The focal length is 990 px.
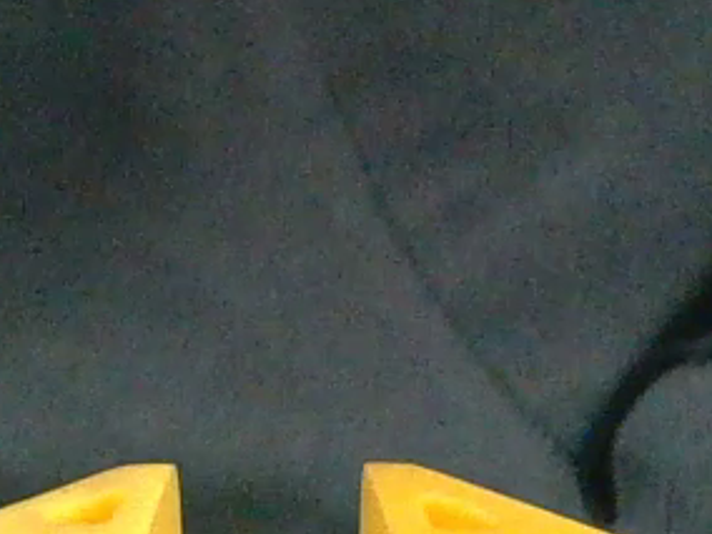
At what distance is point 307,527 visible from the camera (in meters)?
0.16

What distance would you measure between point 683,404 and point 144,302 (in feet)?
0.32

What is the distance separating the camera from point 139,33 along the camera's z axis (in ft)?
0.37

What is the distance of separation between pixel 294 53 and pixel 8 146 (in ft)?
0.12

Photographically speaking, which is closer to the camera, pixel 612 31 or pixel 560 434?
pixel 612 31

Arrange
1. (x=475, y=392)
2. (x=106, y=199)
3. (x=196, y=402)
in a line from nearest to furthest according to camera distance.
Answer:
(x=106, y=199) < (x=196, y=402) < (x=475, y=392)

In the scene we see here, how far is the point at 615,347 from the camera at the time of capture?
16.7 centimetres

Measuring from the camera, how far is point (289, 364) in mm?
144

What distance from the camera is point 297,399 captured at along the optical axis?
0.15 m

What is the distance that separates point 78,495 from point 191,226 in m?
0.05

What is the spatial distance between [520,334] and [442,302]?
0.055 feet

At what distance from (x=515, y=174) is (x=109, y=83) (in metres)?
0.06

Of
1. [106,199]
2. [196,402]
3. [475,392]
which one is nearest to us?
[106,199]

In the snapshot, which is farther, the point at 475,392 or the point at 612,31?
the point at 475,392

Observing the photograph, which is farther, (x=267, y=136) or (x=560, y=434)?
(x=560, y=434)

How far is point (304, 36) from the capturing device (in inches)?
4.79

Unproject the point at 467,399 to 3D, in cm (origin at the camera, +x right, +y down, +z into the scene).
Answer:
(1.7, 2.1, 16.1)

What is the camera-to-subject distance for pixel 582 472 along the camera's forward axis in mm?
179

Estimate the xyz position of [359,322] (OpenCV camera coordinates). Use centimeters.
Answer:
(0.0, 0.8, 14.5)

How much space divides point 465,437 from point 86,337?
6.7 centimetres

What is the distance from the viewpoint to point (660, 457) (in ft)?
0.59

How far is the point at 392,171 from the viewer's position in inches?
5.35

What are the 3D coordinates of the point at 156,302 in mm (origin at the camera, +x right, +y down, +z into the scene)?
(-26, 5, 129)
